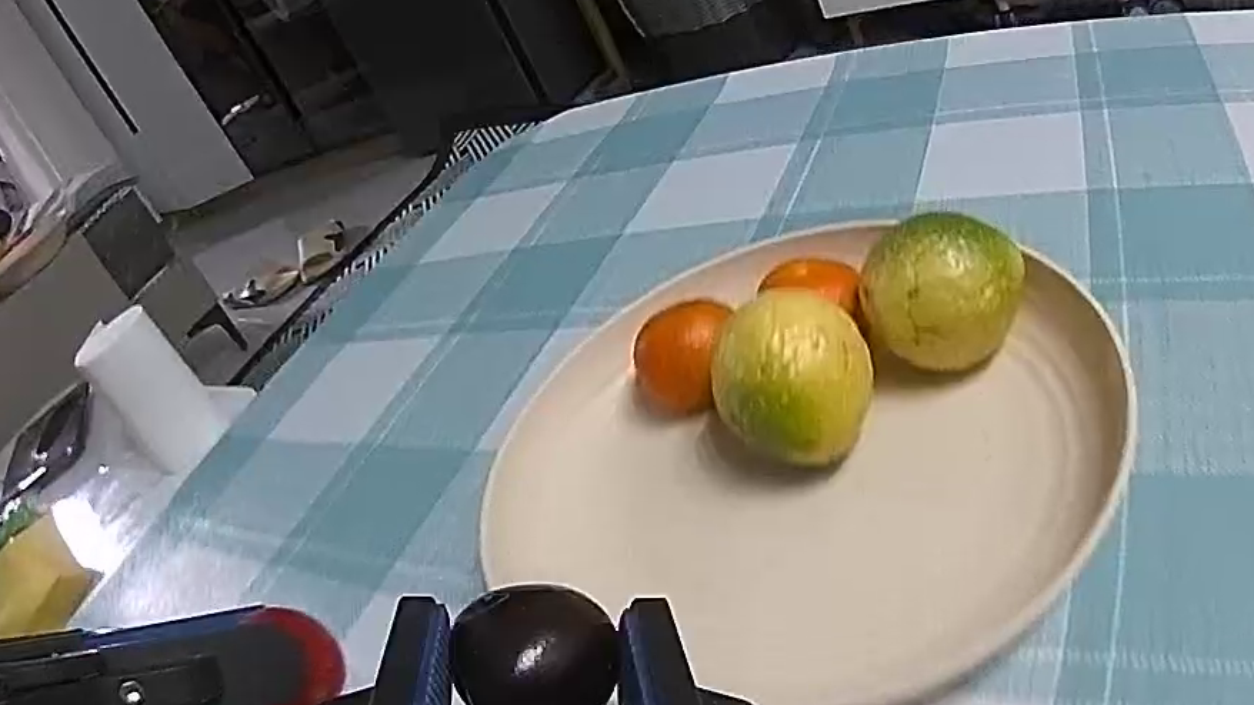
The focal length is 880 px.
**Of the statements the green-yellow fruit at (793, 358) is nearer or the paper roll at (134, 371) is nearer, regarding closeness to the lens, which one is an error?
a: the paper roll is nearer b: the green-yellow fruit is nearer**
a: the paper roll is nearer

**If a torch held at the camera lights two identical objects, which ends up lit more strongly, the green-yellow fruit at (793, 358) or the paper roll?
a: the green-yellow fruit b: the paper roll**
a: the green-yellow fruit

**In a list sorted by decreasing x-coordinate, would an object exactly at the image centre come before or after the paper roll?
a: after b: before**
b: before

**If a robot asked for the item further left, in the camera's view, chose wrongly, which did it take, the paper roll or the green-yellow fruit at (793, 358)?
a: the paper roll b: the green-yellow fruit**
b: the green-yellow fruit

